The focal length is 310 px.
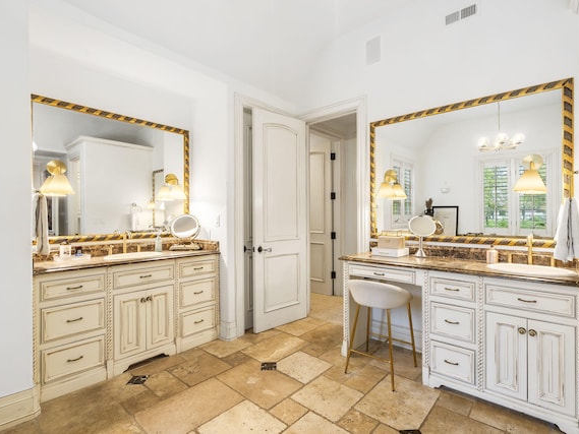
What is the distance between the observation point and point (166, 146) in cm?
346

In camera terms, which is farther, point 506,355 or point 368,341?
point 368,341

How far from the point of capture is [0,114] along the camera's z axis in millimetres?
1978

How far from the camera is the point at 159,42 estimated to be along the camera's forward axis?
2700 mm

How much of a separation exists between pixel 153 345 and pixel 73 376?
1.95 ft

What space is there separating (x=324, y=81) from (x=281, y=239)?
1.89 metres

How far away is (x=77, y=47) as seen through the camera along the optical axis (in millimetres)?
2560

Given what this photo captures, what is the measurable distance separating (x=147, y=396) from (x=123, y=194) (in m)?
1.88

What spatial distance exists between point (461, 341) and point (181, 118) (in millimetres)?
3478

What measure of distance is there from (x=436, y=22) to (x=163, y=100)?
283 centimetres

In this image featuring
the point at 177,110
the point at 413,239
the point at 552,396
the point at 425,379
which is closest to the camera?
the point at 552,396

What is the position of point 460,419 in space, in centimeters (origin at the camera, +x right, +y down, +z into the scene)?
(107, 127, 190)

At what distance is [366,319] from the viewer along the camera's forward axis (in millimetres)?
3111

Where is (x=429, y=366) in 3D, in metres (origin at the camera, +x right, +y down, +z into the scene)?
(1.05, 1.12, 2.28)

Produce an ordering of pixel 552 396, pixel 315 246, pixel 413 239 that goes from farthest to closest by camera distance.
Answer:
pixel 315 246 → pixel 413 239 → pixel 552 396

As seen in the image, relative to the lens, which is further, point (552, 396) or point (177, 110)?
point (177, 110)

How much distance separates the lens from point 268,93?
3.57 meters

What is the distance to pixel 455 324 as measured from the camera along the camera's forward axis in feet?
7.09

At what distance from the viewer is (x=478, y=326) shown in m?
2.06

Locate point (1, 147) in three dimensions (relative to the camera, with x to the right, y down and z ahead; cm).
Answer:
(-179, -43, 198)

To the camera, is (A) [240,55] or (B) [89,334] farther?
(A) [240,55]

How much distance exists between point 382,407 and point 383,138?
7.68 ft

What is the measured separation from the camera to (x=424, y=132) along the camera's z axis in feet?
9.28
